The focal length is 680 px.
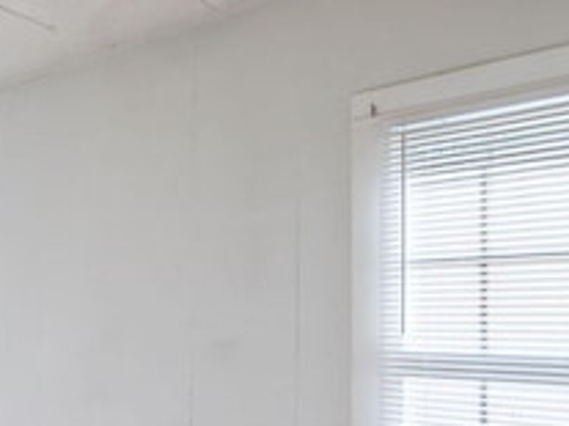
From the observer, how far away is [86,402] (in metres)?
2.86

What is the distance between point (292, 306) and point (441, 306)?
46 cm

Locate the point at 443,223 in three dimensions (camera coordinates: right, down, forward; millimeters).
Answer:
(437, 53, 2357)

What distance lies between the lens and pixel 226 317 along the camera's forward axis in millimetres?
2623

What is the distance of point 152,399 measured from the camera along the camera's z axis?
272cm

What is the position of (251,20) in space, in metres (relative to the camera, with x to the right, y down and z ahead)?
(-0.16, -0.70, 2.75)

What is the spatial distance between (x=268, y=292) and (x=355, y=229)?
37cm

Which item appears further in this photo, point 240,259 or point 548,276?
point 240,259

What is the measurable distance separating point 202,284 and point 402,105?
91 centimetres

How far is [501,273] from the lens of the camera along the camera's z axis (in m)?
2.28

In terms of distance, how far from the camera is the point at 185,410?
8.68 ft

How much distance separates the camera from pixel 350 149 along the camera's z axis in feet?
8.20

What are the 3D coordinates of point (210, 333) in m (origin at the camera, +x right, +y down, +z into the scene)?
(-0.28, 0.46, 2.65)

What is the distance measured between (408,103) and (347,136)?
20 centimetres

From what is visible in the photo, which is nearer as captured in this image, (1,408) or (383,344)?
(383,344)

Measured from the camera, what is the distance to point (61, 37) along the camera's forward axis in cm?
280

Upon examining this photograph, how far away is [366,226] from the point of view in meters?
2.44

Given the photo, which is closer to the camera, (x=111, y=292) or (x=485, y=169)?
(x=485, y=169)

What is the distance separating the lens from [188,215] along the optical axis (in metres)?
2.76

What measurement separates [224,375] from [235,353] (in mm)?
98

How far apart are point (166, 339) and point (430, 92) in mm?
1250
